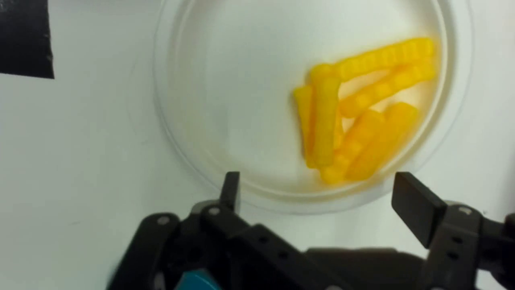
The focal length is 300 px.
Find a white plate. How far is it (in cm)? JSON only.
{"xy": [240, 47], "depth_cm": 17.7}
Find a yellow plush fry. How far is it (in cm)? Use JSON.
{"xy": [401, 114], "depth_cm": 17.2}
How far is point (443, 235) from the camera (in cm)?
9.4
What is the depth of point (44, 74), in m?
0.189
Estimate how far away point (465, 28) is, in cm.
15.5
